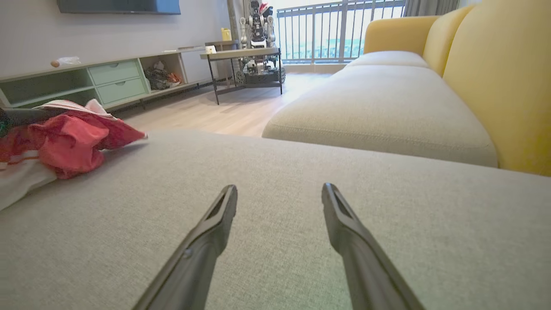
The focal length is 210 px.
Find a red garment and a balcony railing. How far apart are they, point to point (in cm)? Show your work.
Red garment: pixel (69, 138), depth ≈ 29.3 cm
Balcony railing: pixel (316, 41), depth ≈ 359.0 cm
Difference in the image plane ≈ 239.8 cm
Depth difference = 359.0 − 29.3 = 329.7 cm
Distance = √(difference in the image plane² + depth difference²) = √(239.8² + 329.7²) = 407.7 cm
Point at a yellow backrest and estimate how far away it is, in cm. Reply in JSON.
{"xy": [498, 66], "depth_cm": 53.3}
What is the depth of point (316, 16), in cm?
342.2
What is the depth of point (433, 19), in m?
1.970
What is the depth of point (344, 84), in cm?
81.9
